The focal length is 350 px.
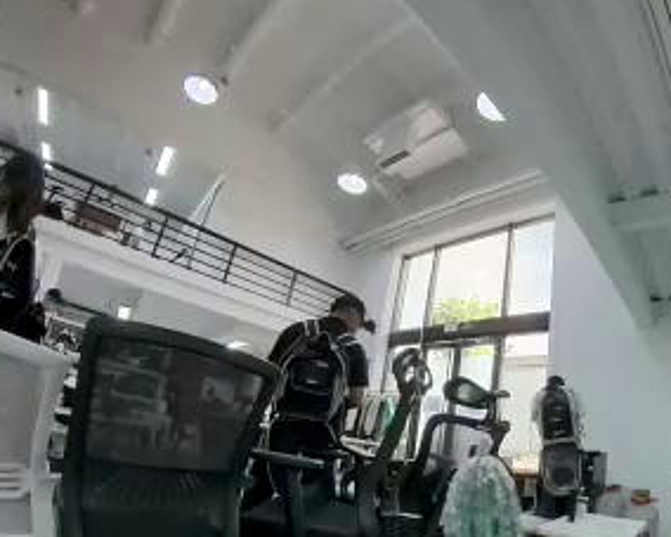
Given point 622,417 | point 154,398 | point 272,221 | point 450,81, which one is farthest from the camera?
point 272,221

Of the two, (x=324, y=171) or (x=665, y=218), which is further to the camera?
(x=324, y=171)

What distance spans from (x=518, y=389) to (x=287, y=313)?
427.0 cm

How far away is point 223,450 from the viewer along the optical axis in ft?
2.997

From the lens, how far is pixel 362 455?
147.7 cm

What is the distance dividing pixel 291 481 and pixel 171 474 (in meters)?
0.399

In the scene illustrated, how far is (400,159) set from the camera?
5.407 metres

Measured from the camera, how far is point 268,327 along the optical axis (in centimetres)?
642.4

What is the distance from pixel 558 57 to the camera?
59.85 inches

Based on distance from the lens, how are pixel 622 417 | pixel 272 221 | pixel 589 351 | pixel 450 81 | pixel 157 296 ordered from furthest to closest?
pixel 272 221, pixel 157 296, pixel 450 81, pixel 589 351, pixel 622 417

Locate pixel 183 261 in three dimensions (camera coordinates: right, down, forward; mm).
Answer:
(-2370, -170, 5950)

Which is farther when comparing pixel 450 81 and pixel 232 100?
pixel 232 100

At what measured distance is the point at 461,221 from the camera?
19.894 ft

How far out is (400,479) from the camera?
1.282 m

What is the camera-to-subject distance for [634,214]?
6.302ft

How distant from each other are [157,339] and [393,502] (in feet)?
3.215

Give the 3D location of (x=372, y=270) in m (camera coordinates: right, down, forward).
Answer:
(0.727, 0.037, 7.494)

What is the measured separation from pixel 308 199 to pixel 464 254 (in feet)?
9.939

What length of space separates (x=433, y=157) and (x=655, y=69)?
4.523 metres

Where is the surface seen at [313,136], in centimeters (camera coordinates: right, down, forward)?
(-44.2, -222.1, 641.2)

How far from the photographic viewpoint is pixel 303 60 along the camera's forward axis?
17.129 ft

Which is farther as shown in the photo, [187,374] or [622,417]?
[622,417]

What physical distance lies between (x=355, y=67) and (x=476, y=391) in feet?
16.014
